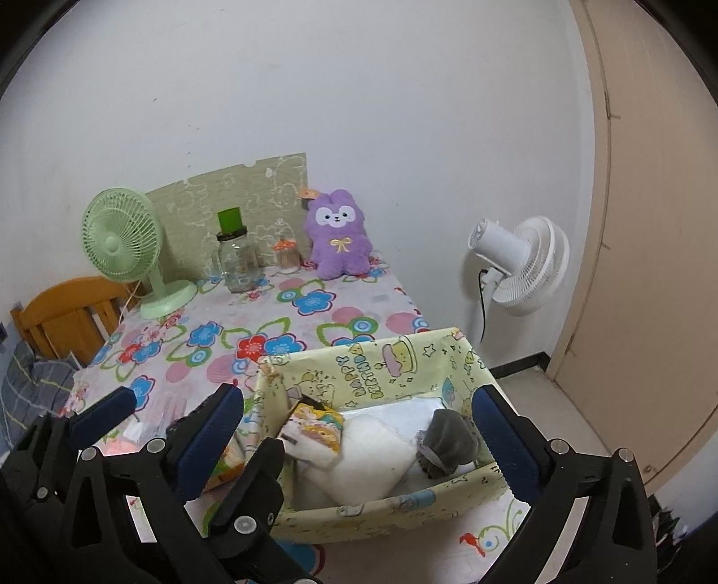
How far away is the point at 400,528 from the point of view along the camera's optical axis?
160mm

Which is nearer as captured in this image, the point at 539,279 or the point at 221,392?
the point at 221,392

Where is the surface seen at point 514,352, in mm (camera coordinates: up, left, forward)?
(-206, -725, 1120)

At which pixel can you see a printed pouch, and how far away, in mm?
[317, 429], 212 mm

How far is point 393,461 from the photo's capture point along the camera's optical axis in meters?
0.214

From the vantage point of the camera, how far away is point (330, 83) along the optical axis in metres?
0.504

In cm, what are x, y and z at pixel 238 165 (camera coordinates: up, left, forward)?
(34.9, 29.2, 57.2)

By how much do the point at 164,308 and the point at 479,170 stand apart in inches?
35.96

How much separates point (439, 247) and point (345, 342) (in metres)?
0.502

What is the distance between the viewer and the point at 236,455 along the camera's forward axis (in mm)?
232

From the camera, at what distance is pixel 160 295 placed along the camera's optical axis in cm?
56.4

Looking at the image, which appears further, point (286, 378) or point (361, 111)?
point (361, 111)

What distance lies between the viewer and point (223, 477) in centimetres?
21.6

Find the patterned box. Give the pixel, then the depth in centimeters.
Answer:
(404, 503), 12.6 centimeters

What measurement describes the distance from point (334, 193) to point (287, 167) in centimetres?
13.6

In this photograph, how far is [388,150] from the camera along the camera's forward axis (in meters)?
0.619

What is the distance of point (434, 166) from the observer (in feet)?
2.150

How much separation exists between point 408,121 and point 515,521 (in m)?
0.789

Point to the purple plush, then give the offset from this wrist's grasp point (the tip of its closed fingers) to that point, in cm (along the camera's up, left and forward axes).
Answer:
[339, 241], offset (18.1, 3.9, 45.5)

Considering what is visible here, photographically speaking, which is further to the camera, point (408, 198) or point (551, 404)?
point (551, 404)
